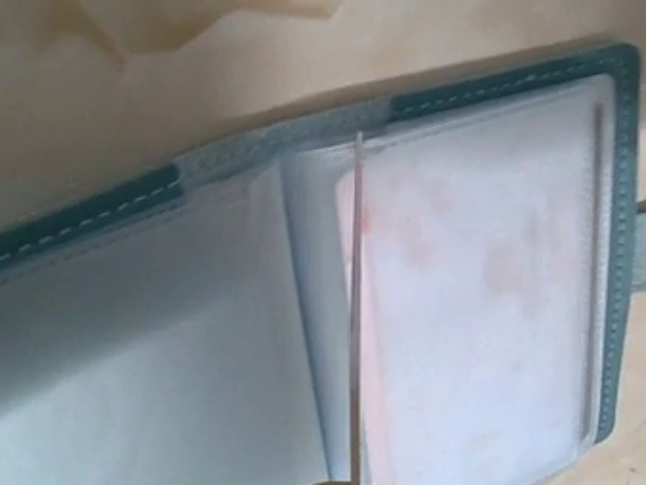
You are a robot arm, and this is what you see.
Relative to the camera, point [261, 416] sits at a depth of 142 mm.
Point [96, 482] lies at a distance from point [71, 346] of about 28 mm.
In this photo, of point [577, 449] and point [71, 346], the more distant one is point [577, 449].
The range from the camera to point [96, 482] is 134 mm.
